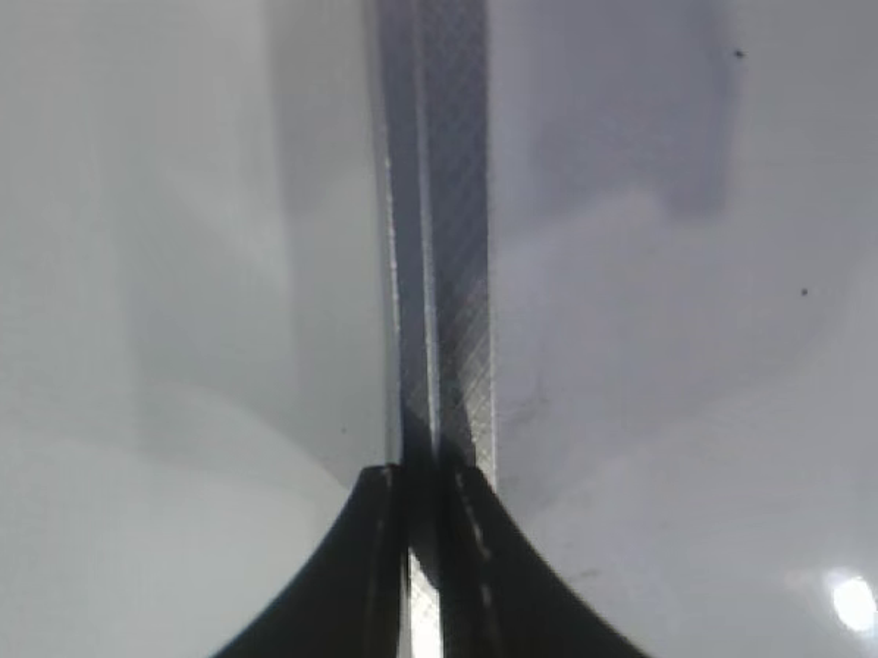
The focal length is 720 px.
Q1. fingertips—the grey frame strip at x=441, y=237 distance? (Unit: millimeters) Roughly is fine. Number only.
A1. 50

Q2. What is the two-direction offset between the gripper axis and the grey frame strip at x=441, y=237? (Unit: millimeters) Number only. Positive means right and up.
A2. (2, 48)

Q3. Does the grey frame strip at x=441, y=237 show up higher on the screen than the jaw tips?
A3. yes

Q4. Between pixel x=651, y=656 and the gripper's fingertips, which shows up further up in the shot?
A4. the gripper's fingertips

